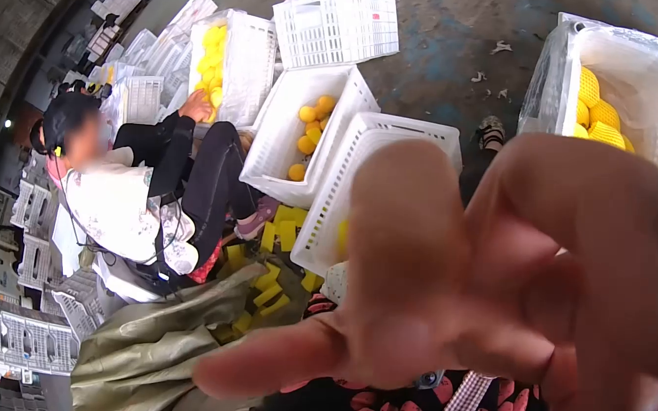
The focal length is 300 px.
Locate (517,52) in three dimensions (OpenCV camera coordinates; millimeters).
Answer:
(719, -602, 897)

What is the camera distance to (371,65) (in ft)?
3.737

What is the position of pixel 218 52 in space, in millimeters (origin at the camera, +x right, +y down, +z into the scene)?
(-429, -568, 979)

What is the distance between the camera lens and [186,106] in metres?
0.959

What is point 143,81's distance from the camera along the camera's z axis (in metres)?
1.421

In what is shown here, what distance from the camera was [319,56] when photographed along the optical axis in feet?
2.961

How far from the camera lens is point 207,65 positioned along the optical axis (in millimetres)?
1046

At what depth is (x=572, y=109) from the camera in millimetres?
373

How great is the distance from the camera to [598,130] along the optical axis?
1.313 ft

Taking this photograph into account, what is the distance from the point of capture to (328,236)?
2.748ft

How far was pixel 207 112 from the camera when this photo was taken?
36.76 inches
